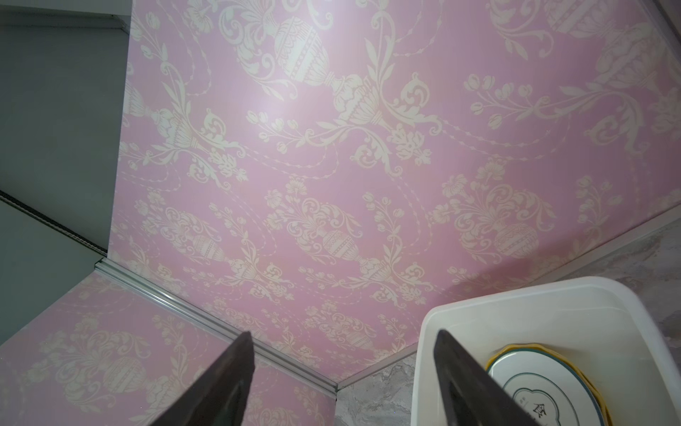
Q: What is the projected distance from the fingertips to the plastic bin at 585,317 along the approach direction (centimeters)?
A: 18.5
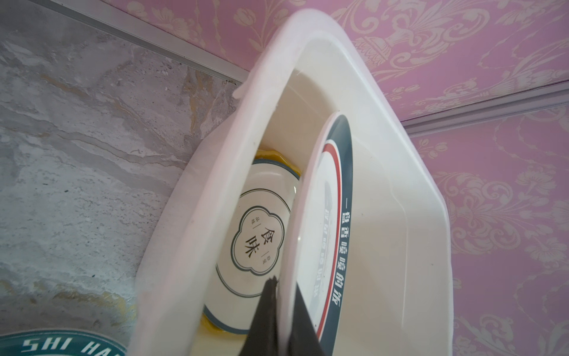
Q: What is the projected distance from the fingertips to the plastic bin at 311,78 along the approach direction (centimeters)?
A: 9.8
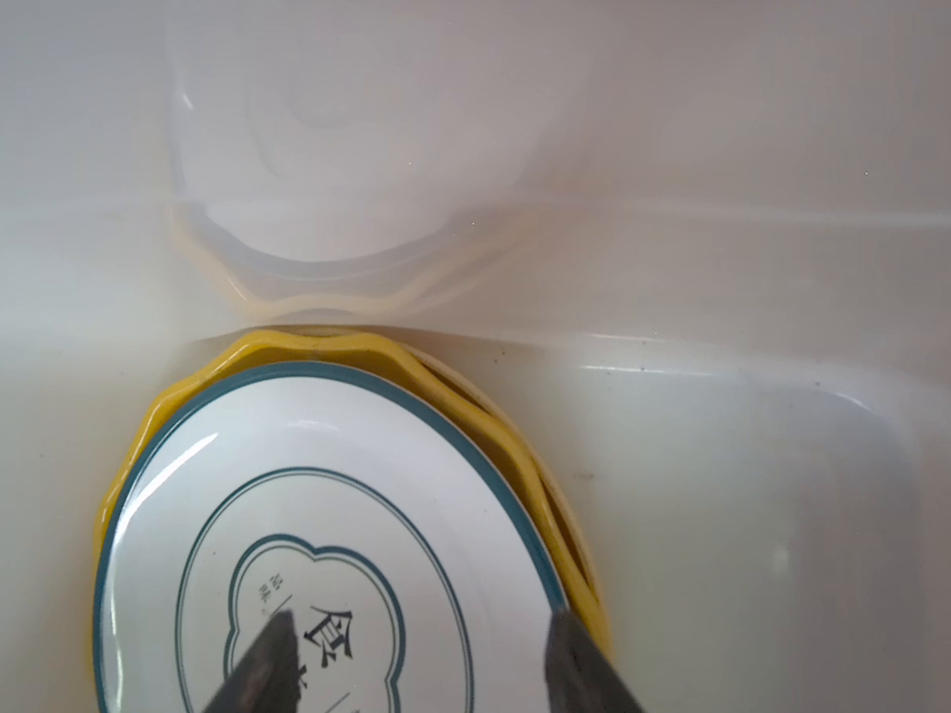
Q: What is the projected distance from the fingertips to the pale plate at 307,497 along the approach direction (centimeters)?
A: 8.1
